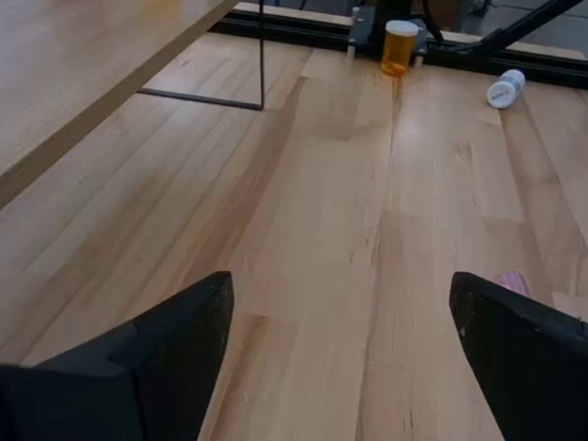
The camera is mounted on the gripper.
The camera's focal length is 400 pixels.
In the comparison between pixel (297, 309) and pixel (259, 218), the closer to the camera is pixel (297, 309).
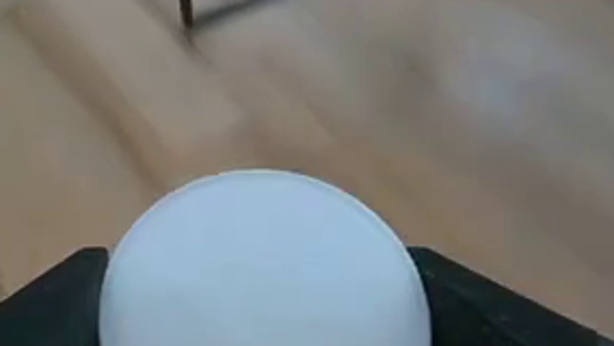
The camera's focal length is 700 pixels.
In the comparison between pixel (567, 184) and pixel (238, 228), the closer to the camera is pixel (238, 228).
